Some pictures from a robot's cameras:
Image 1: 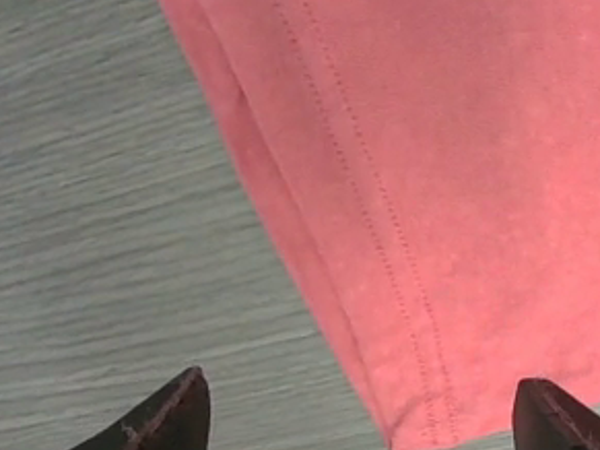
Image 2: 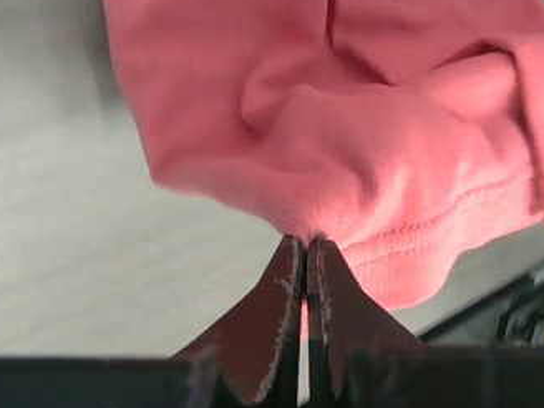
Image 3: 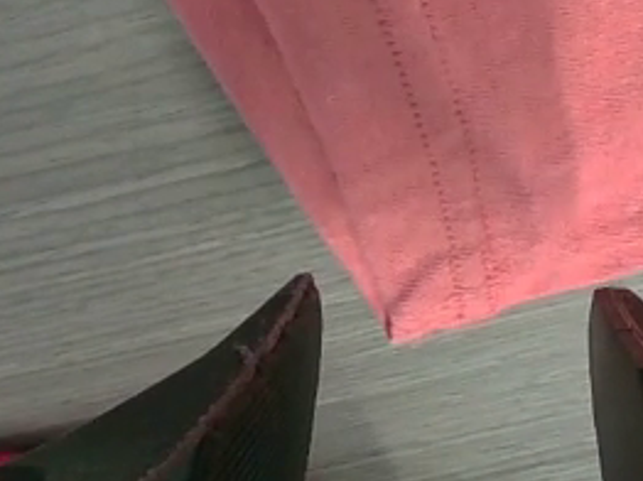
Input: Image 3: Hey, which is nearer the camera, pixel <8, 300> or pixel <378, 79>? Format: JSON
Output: {"value": "pixel <378, 79>"}
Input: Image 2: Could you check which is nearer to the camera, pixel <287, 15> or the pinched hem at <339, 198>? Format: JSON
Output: {"value": "pinched hem at <339, 198>"}
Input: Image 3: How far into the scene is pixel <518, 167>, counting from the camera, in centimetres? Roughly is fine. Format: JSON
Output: {"value_cm": 16}
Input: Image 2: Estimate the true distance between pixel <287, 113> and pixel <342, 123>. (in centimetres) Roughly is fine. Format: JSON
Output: {"value_cm": 2}
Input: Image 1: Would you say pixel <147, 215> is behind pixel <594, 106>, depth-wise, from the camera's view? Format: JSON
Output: {"value": true}
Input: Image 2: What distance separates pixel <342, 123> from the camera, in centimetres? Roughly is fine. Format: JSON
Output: {"value_cm": 18}
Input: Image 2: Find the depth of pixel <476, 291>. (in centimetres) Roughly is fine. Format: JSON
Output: {"value_cm": 49}
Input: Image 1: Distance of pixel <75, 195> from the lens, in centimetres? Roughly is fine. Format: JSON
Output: {"value_cm": 22}
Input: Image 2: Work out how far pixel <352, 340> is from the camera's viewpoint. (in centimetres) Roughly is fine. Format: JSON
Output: {"value_cm": 9}
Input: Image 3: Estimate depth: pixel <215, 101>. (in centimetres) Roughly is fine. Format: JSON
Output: {"value_cm": 15}
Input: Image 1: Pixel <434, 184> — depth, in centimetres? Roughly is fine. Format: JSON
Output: {"value_cm": 20}
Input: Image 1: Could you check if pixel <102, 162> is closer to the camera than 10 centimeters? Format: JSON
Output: {"value": false}
